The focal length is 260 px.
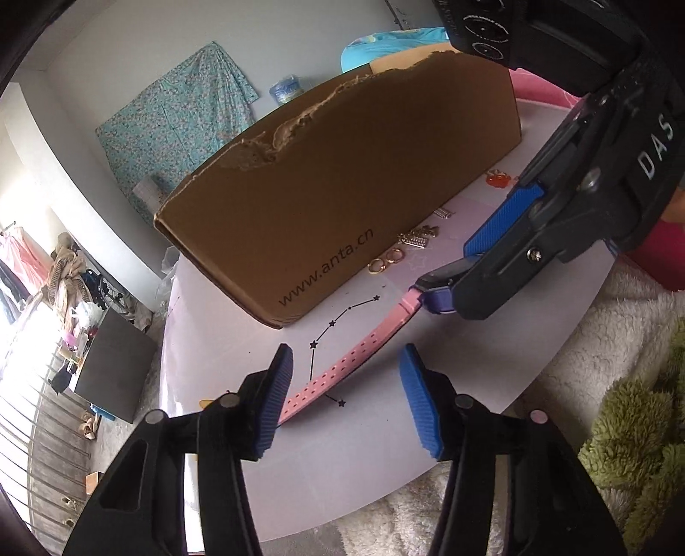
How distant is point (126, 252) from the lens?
131.9 centimetres

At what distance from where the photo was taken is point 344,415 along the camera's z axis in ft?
0.361

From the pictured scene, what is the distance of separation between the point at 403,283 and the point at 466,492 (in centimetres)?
11.5

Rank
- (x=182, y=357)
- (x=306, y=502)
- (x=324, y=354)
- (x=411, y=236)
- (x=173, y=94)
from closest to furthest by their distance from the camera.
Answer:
(x=306, y=502) < (x=324, y=354) < (x=411, y=236) < (x=182, y=357) < (x=173, y=94)

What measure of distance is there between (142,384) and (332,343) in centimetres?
157.7

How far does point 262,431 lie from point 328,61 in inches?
96.95

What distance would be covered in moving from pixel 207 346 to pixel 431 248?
0.184 m

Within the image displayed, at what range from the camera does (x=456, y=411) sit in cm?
6.9

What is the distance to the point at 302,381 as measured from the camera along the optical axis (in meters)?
0.132

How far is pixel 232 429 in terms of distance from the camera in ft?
0.212

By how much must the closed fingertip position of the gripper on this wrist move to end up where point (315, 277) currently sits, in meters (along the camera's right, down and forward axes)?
(-0.016, -0.040, 0.026)

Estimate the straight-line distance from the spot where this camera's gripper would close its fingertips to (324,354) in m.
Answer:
0.012

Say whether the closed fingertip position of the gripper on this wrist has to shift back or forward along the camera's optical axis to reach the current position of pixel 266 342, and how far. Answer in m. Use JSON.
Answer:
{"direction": "forward", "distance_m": 0.034}

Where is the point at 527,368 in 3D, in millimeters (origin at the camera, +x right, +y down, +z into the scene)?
(76, 33, 85)

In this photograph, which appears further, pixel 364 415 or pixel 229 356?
pixel 229 356

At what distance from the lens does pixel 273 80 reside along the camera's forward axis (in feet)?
5.155

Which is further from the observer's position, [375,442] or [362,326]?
[362,326]

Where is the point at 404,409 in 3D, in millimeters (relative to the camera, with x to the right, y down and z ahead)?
(26, 52, 100)

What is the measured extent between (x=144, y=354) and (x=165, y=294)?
447 mm

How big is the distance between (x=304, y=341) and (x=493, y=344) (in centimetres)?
10.3

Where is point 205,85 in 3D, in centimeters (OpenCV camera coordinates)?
(-106.2, -156.0, 136.6)

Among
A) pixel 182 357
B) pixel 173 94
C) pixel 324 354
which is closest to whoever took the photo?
pixel 324 354

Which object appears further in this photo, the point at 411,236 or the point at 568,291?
the point at 411,236

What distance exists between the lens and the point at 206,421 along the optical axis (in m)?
0.063

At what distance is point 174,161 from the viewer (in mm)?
1597

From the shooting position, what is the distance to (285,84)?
1.483 m

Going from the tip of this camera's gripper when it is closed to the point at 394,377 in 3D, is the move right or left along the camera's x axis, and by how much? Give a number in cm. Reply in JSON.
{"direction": "right", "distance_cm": 2.3}
